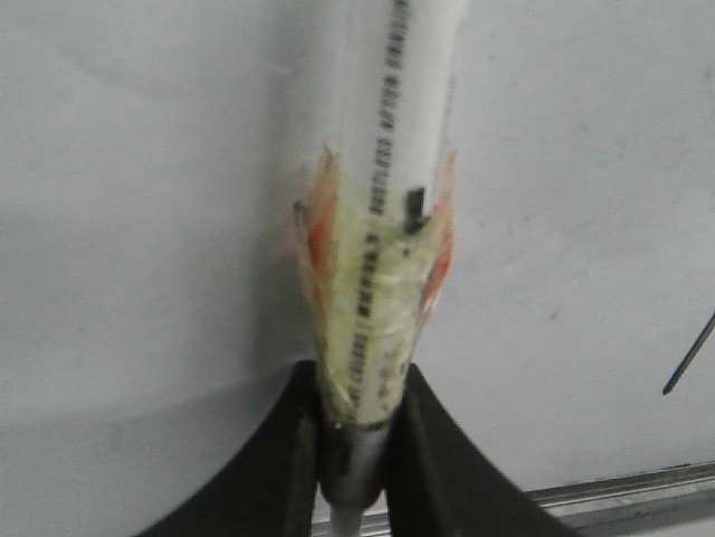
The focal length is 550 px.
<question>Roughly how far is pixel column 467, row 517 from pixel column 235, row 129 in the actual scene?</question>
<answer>roughly 6.2 centimeters</answer>
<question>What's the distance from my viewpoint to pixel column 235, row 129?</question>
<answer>roughly 8.4 centimeters</answer>
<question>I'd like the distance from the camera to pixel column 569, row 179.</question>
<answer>roughly 11.0 centimeters</answer>
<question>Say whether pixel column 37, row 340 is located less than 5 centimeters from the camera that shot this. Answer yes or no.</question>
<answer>no</answer>
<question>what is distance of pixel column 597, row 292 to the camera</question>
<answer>roughly 13.2 centimeters</answer>
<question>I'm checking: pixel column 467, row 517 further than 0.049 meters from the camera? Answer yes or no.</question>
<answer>yes</answer>
